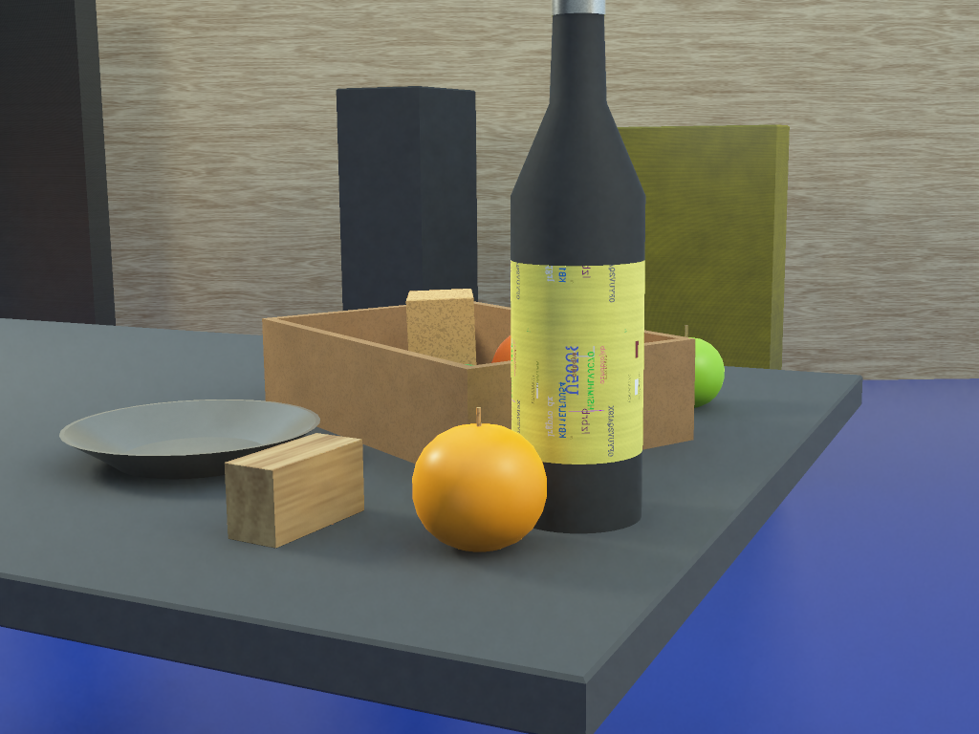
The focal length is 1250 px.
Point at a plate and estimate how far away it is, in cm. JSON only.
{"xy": [186, 435], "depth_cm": 92.4}
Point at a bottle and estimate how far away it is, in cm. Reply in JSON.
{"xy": [579, 291], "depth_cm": 67.6}
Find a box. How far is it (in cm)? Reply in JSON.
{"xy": [442, 324], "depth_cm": 92.0}
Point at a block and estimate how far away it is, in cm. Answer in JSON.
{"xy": [293, 489], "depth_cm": 68.9}
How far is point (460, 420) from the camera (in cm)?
80.5
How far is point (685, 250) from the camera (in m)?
3.094
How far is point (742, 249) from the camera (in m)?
3.034
